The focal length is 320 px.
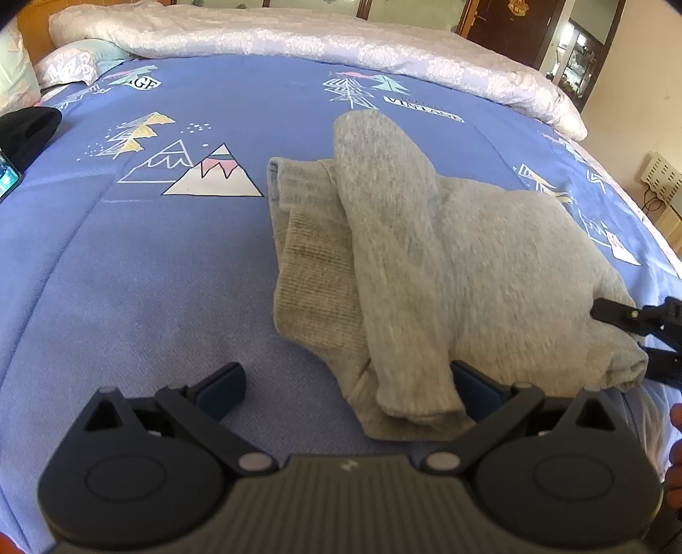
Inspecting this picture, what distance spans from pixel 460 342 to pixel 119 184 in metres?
0.297

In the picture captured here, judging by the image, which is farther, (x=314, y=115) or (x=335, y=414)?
(x=314, y=115)

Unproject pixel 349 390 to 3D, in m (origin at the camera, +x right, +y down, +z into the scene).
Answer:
(0.000, 0.041, 0.126)

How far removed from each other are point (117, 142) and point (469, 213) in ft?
1.244

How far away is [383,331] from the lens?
11.1 cm

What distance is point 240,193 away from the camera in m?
0.238

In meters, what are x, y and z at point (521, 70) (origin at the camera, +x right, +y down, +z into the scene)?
(0.550, -0.707, 0.716)

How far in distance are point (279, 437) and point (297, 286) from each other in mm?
68

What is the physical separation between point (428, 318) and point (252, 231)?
146 mm

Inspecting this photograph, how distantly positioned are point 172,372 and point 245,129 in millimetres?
292

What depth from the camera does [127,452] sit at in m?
0.051

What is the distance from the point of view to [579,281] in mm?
148

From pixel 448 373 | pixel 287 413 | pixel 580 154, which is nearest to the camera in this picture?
pixel 448 373

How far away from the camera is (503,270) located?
0.141 m

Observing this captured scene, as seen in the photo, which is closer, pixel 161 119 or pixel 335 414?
pixel 335 414

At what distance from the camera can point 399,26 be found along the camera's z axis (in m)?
1.021

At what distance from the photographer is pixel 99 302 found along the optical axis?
14.5cm

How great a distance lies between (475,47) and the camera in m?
0.949

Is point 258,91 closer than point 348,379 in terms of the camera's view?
No

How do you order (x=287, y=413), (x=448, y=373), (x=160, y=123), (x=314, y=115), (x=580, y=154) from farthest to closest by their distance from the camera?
(x=580, y=154) → (x=314, y=115) → (x=160, y=123) → (x=287, y=413) → (x=448, y=373)

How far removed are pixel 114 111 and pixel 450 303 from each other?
1.721ft

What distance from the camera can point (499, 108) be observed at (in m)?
0.707

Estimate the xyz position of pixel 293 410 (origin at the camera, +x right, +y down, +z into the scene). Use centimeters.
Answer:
(-2.6, 5.4, 13.6)
